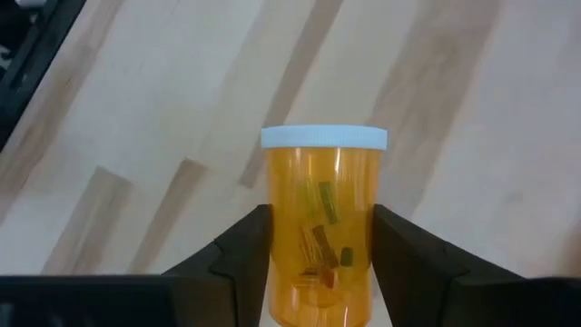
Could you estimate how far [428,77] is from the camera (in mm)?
173

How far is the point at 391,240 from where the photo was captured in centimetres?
8.2

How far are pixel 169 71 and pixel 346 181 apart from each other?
135 millimetres

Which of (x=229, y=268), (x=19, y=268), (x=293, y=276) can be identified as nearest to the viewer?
(x=229, y=268)

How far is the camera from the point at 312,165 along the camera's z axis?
0.289 feet

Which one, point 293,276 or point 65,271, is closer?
point 293,276

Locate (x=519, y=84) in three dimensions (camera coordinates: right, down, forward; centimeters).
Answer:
(13.5, -4.8, 17.3)

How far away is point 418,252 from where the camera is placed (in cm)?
6.8

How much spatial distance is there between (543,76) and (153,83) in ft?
0.756

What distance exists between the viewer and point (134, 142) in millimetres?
167

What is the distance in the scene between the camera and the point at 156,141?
0.168 meters

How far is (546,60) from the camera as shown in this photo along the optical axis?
0.572 feet

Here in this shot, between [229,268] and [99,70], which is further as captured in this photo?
[99,70]

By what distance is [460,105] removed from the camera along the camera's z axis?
0.562ft

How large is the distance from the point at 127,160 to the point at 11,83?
0.258 ft

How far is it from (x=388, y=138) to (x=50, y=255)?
0.201 metres

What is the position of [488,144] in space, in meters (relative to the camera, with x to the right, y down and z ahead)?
(0.115, -0.012, 0.170)
